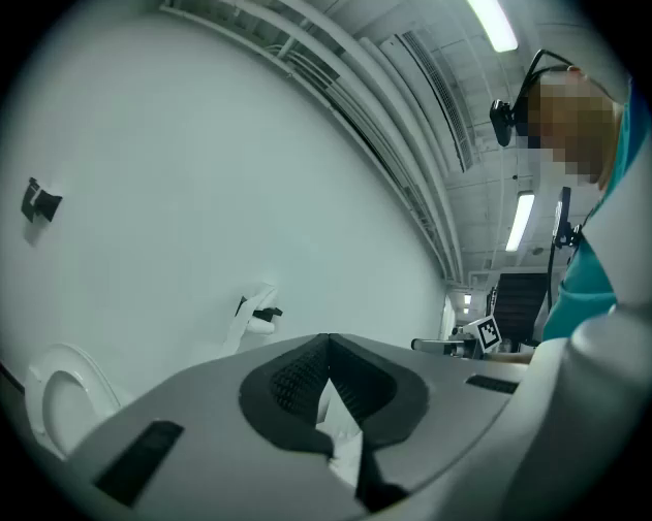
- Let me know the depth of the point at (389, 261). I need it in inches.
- 57 inches
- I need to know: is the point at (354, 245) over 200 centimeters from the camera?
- no
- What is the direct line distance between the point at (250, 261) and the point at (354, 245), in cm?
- 72 centimeters
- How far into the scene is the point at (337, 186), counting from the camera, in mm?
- 1018 millimeters
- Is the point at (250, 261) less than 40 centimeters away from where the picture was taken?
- no
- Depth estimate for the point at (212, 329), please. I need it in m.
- 0.52 meters
